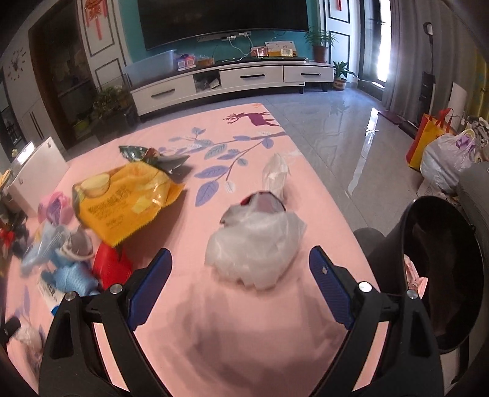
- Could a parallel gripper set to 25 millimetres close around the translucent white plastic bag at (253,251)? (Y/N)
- N.
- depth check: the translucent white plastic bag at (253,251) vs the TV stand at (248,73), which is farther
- The TV stand.
